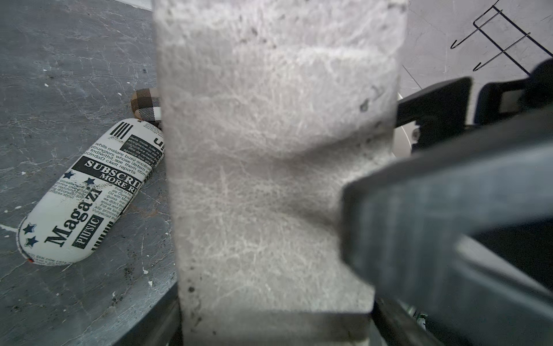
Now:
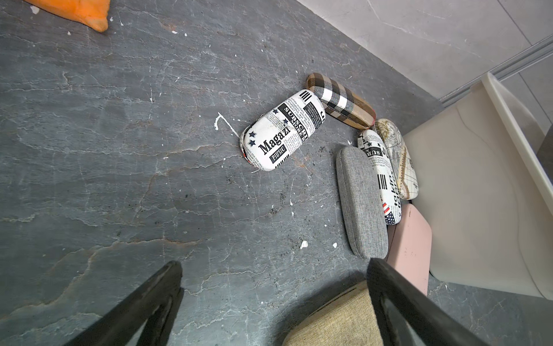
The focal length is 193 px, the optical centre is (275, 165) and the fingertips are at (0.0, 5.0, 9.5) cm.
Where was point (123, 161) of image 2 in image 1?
out of view
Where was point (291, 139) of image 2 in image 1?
[108, 200]
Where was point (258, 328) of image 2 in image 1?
out of view
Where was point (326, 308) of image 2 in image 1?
out of view
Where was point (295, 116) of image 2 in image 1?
[109, 166]
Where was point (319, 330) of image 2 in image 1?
out of view
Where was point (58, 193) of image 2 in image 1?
out of view
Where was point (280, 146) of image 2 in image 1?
[88, 220]
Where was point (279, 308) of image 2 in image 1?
out of view
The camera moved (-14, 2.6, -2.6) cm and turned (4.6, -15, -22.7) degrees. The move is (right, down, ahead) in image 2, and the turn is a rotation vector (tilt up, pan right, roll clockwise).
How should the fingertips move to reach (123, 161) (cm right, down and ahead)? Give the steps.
Same point in image 1: out of view, so can't triangulate
Depth ~ 18.9 cm
Right of the camera = (x - centre x) * depth / focal length = (123 - 275) * 18.9 / 193 = -14.9 cm
Down from the camera = (y - centre y) * depth / focal length = (161 - 165) * 18.9 / 193 = -0.4 cm
From the fingertips = (right, down, depth) - fingertips = (-14.9, -0.4, 18.9) - (0.0, 5.0, 9.5) = (-14.9, -5.4, 9.4) cm
Would closing now pinch that exact spot? no
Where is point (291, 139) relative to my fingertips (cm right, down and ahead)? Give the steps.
Same point in image 1: (108, 200)
Lens distortion: small
With the camera's turn undone = (108, 200) rotated by (-4.6, 15, 22.7) degrees = (177, 161)
Disparity in x = 177 - 291 = -114 px
Pixels from centre = 177 - 275 = -98 px
Depth = (focal length * move right - pixels from centre * move ahead) / disparity = (193 * (-14) - (-98) * (-2.6)) / (-114) = (-2702 - 254.8) / (-114) = -2956.8 / (-114) = 25.9 cm
Right of the camera ~ 2.2 cm
Down from the camera ~ -3.3 cm
From the fingertips = (right, down, depth) - fingertips = (2.2, -3.3, 25.9) - (0.0, 5.0, 9.5) = (2.2, -8.3, 16.4) cm
Would closing now pinch that exact spot? no
